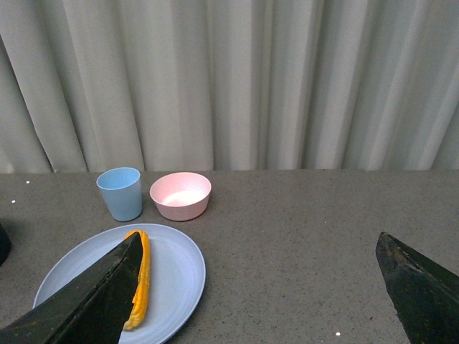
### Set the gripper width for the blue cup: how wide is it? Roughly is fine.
7 centimetres

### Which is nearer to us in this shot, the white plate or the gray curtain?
The white plate

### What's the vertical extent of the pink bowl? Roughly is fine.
4 centimetres

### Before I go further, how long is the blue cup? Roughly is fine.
10 centimetres

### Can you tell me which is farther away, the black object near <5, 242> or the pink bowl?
The pink bowl

